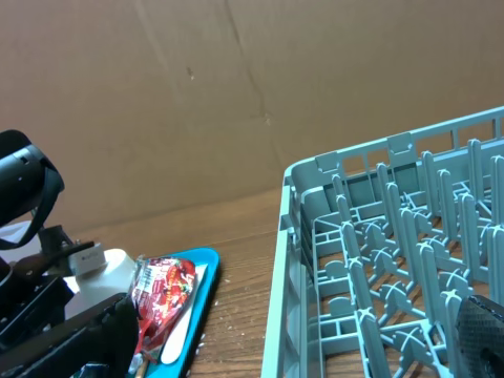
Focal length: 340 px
1. do i go right to grab the small red snack wrapper?
[A] No
[B] Yes
[A]
2. Please estimate how far the small red snack wrapper lies ahead of the gripper tips along its pointing axis.
[A] 24.0 cm
[B] 14.2 cm
[A]
